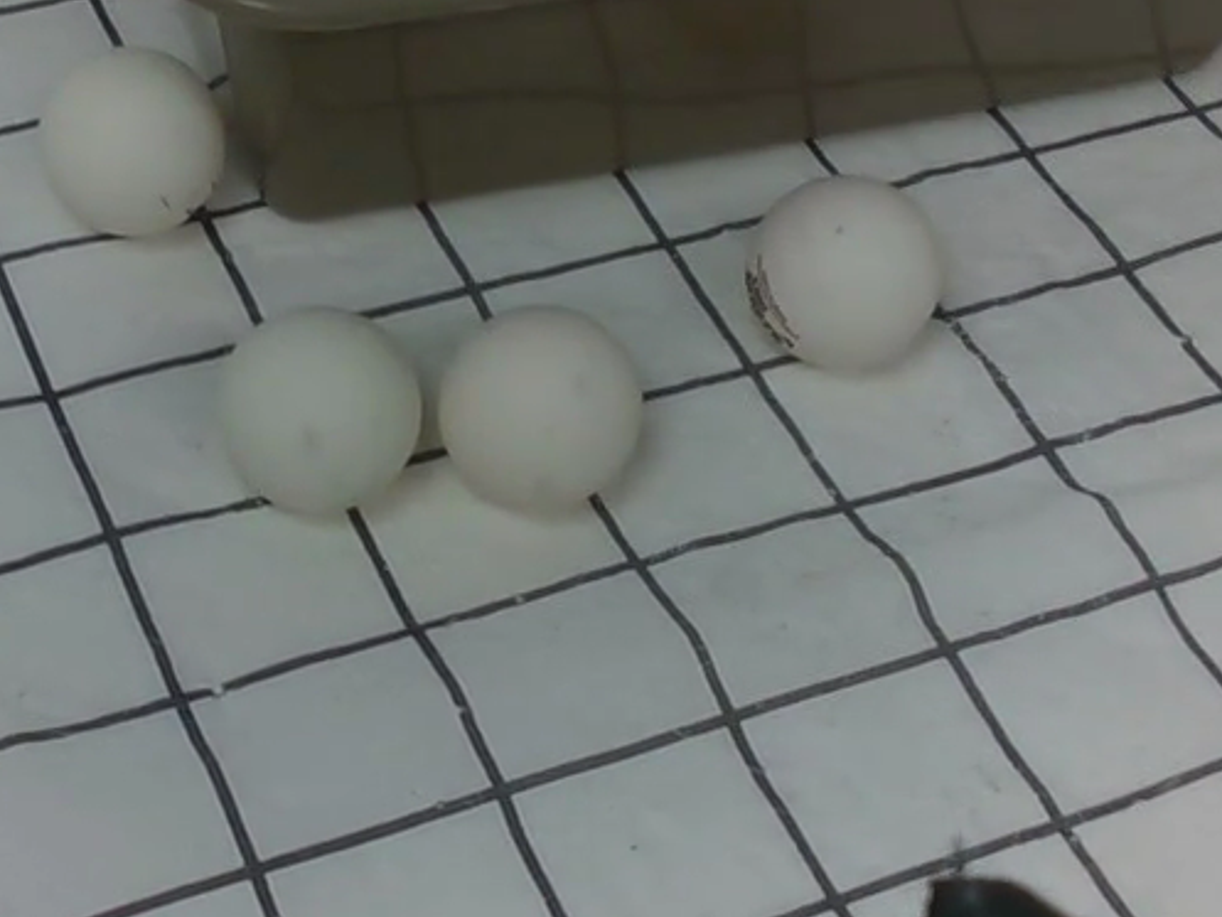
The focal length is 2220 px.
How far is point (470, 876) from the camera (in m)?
0.395
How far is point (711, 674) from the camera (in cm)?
42.7
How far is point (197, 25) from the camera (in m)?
0.534
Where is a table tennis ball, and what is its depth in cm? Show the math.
Location: (542, 397)
Opposite edges: (539, 308), (539, 515)
Apparent span = 515 − 308 = 207 px
Actual span ≈ 4.1 cm
Depth = focal length × actual span ÷ apparent span = 2220 × 4.1 ÷ 207 = 44.0 cm
